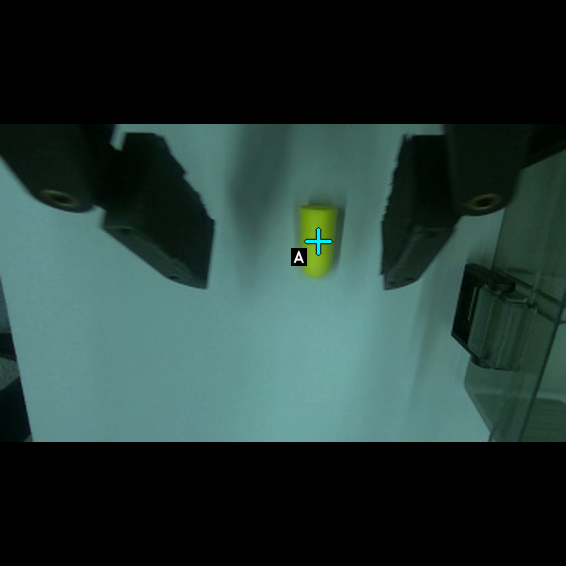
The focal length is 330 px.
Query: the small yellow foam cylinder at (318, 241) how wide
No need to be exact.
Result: Roughly 1 centimetre
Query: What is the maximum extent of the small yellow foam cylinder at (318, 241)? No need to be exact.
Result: Roughly 2 centimetres
